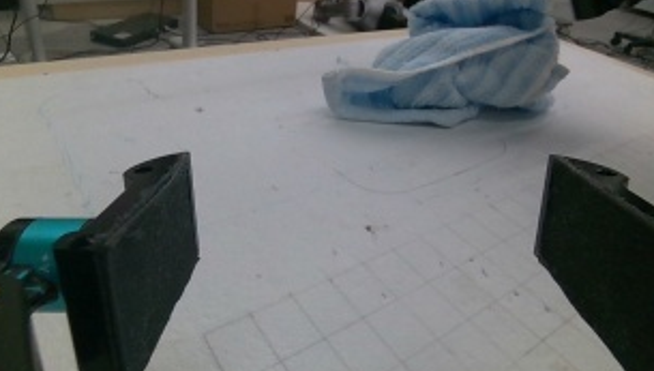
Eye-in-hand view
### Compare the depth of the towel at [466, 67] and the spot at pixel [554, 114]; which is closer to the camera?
The towel at [466, 67] sits closer.

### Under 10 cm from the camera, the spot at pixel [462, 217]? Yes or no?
no

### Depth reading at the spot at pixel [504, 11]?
Roughly 34.9 cm.

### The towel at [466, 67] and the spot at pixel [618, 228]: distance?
The distance is about 28.4 cm.

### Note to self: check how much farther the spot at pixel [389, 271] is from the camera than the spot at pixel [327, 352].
Looks like 4.1 cm.

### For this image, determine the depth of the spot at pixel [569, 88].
About 46.5 cm.

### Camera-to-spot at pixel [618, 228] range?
I'd say 7.7 cm.

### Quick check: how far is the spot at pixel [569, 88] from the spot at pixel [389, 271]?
They're about 35.4 cm apart.

